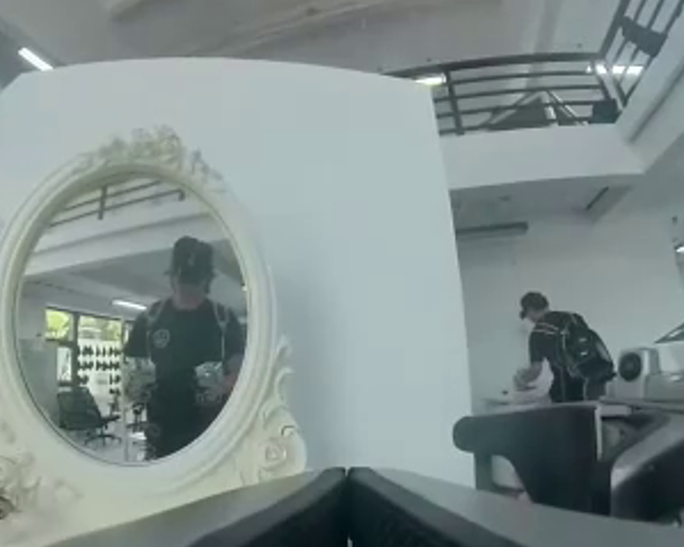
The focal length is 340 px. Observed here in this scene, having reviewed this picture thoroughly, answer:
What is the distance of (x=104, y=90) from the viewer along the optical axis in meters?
1.402

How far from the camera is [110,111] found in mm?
1337

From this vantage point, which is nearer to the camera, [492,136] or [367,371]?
[367,371]

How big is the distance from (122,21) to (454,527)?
580.9 centimetres

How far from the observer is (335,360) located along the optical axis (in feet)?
3.044

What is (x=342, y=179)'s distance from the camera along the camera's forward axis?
42.23 inches

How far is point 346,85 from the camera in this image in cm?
119.2

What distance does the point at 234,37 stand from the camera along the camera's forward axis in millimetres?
4489

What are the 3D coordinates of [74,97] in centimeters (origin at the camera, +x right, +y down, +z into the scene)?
(-135.3, -93.4, 142.1)

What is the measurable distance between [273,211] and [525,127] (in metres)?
2.834

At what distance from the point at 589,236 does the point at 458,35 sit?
317.8 cm

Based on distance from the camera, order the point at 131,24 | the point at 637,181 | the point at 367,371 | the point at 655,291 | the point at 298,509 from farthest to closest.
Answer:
1. the point at 131,24
2. the point at 655,291
3. the point at 637,181
4. the point at 367,371
5. the point at 298,509

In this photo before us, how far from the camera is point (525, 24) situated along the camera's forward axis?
12.856 feet

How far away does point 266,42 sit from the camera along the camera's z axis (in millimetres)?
4661

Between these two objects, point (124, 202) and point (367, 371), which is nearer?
point (124, 202)

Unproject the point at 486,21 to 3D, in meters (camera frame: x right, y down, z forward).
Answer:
(1.987, -3.534, 4.113)

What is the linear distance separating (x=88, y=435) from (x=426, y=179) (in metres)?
1.074

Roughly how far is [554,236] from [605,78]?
5.628 feet

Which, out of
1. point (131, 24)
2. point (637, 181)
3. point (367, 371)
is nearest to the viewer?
point (367, 371)

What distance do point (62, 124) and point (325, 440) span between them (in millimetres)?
1740

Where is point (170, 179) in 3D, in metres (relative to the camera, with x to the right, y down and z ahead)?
(-0.365, -0.206, 0.688)

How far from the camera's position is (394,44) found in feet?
14.463

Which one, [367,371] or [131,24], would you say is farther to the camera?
[131,24]
